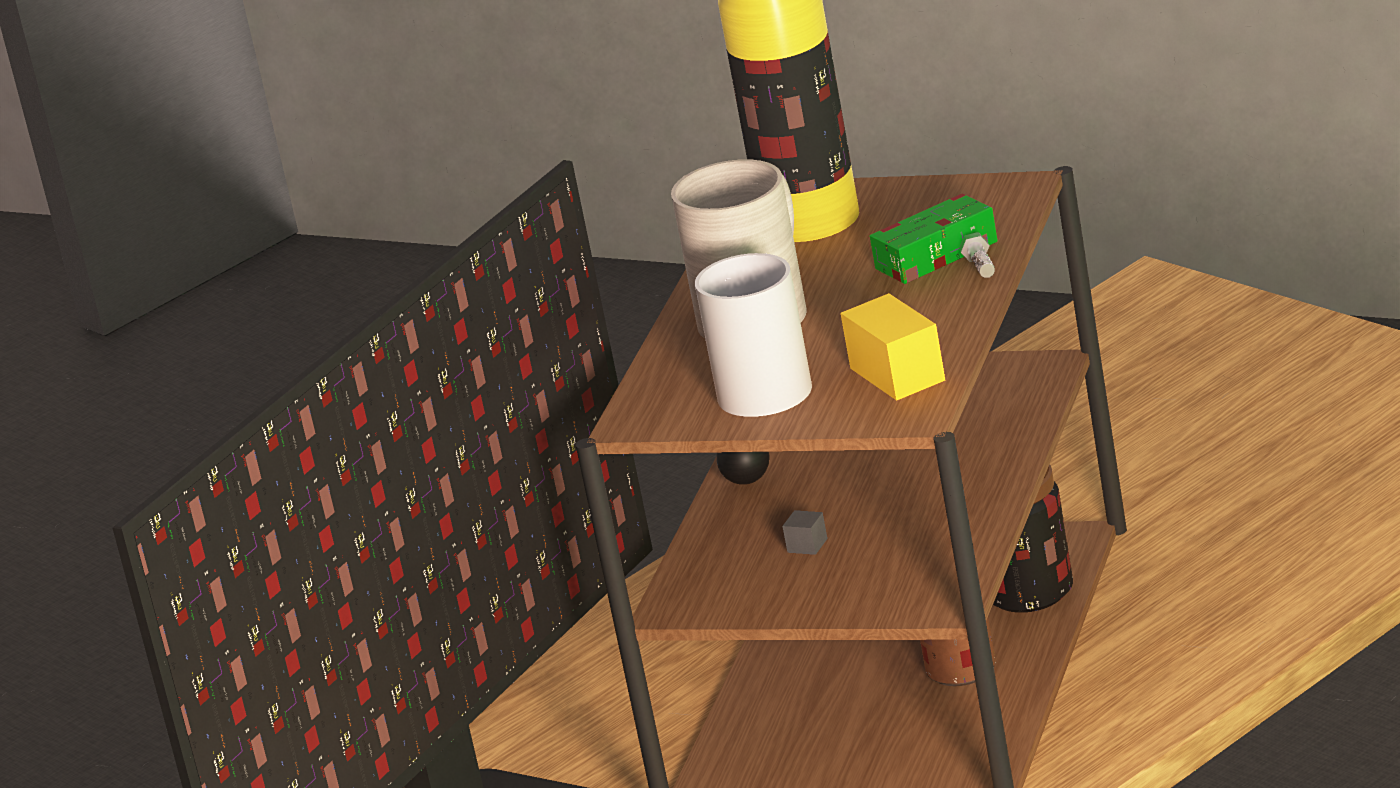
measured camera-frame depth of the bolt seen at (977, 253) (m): 3.3
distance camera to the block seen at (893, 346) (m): 3.2
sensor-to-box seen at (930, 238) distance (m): 3.3
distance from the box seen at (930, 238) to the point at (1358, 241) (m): 2.2
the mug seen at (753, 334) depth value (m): 3.2
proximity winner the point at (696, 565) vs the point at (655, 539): point at (696, 565)
